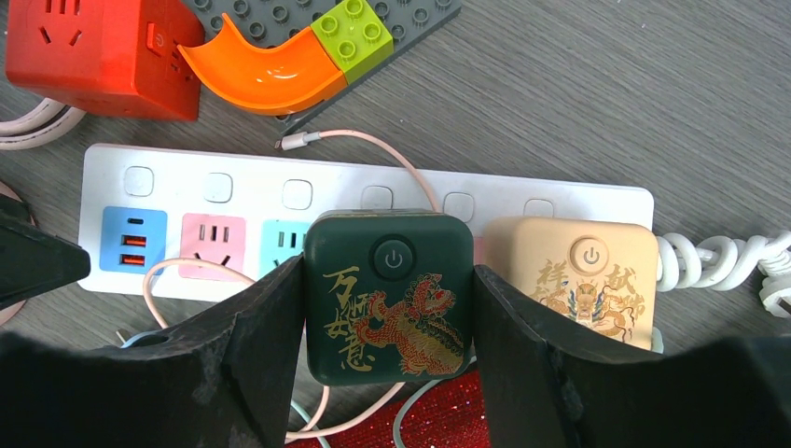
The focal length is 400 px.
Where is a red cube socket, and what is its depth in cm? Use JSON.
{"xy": [91, 53], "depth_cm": 17.9}
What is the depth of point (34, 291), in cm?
16.5
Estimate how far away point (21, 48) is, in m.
0.180
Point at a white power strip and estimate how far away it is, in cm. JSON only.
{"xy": [256, 190], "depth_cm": 20.9}
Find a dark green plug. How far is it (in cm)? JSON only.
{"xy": [388, 257], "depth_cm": 12.9}
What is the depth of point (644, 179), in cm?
23.8
